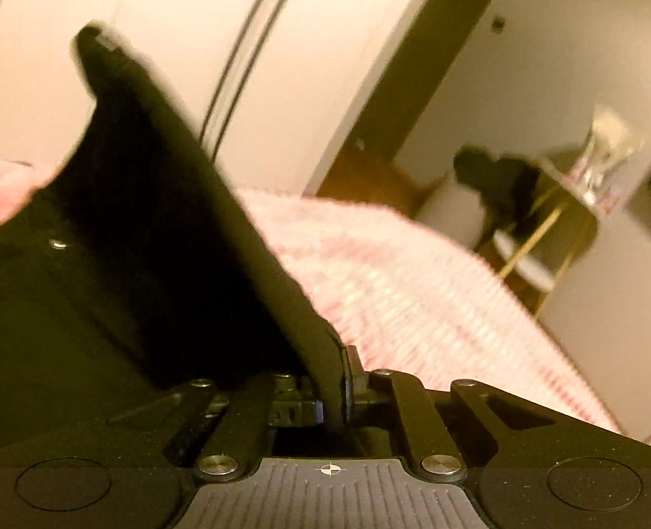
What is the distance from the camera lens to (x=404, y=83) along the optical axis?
2.441 meters

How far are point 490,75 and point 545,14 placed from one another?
569 millimetres

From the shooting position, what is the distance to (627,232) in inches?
54.04

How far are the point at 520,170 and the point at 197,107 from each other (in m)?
1.467

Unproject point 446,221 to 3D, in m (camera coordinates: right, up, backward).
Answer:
(0.580, 0.209, -1.755)

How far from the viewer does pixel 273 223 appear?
410 millimetres

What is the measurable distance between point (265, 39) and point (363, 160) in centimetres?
169.4

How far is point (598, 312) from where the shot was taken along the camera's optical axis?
4.842 ft

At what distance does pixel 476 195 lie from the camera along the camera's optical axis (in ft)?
5.399

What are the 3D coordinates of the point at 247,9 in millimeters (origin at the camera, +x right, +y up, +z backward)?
(-222, 716, -880)

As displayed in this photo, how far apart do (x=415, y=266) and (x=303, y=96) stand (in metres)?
0.905

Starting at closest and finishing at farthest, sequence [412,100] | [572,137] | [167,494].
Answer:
1. [167,494]
2. [572,137]
3. [412,100]

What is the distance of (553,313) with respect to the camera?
5.462ft

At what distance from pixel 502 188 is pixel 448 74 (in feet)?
3.548

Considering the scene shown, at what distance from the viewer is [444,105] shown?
7.333ft

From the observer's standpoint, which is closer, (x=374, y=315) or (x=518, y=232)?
(x=374, y=315)

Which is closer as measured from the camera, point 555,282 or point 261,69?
point 261,69

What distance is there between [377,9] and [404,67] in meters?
1.571

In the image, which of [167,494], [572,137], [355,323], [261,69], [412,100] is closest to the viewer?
[167,494]

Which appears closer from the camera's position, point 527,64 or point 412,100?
point 527,64

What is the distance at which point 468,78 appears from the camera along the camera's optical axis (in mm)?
2074

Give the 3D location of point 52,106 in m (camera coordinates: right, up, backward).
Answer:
(-0.779, 0.450, -0.806)

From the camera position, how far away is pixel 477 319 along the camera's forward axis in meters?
0.451
